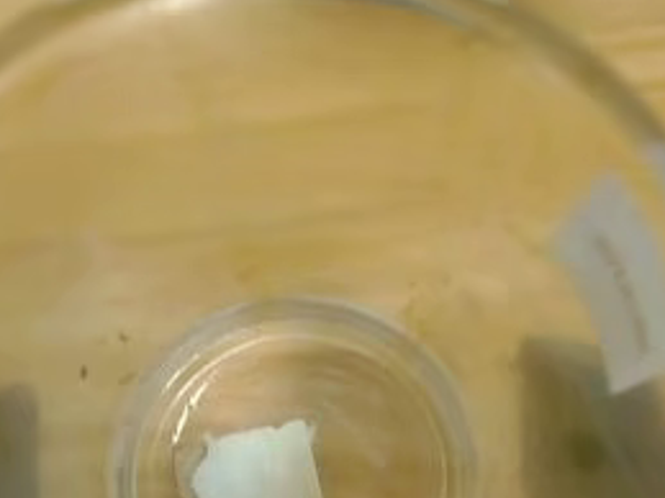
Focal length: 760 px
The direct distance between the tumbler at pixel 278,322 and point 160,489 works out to 3.8 cm.
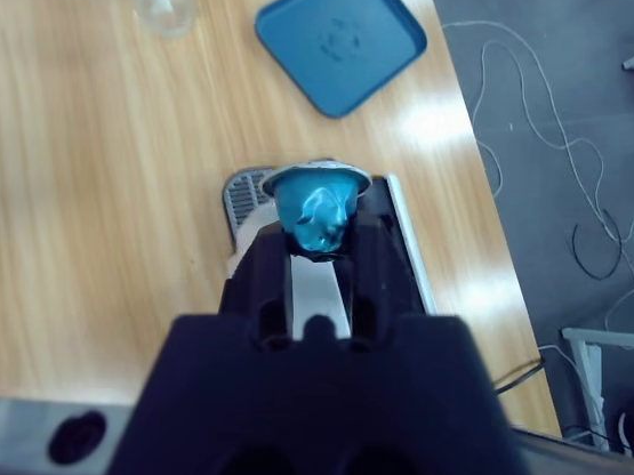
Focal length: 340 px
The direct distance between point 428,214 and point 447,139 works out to 12.6 cm.
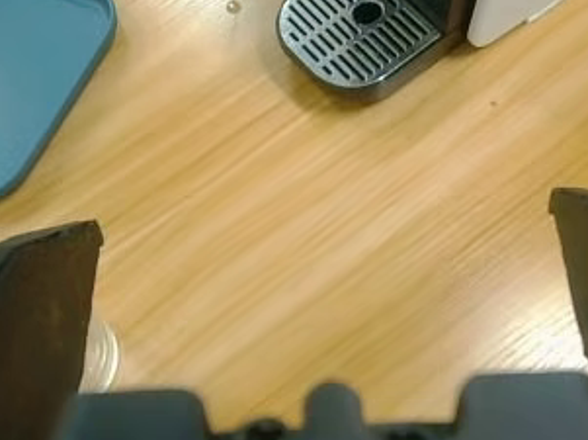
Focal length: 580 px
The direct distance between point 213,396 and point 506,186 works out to 20.2 cm.
